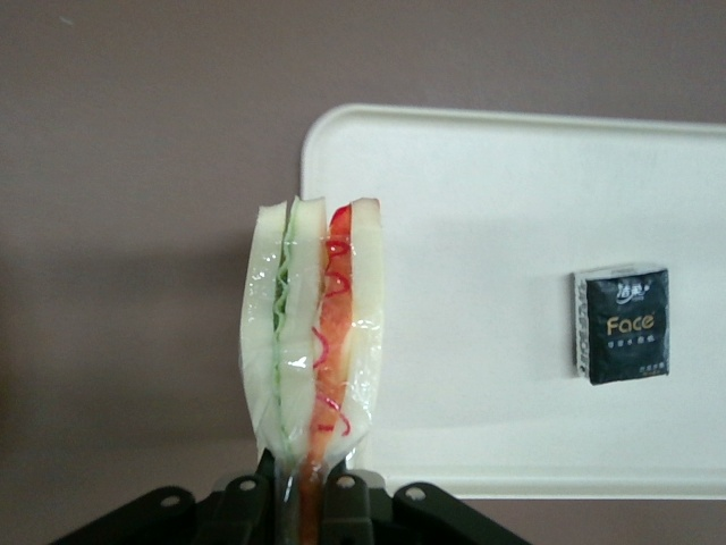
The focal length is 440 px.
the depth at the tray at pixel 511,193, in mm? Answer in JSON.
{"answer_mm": 293}
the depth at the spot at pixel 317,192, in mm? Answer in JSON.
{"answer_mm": 285}
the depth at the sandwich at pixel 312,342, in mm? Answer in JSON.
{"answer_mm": 125}
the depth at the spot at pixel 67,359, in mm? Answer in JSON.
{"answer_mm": 298}
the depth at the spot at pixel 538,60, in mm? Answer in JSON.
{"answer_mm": 281}
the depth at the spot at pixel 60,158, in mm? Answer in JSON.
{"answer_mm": 276}
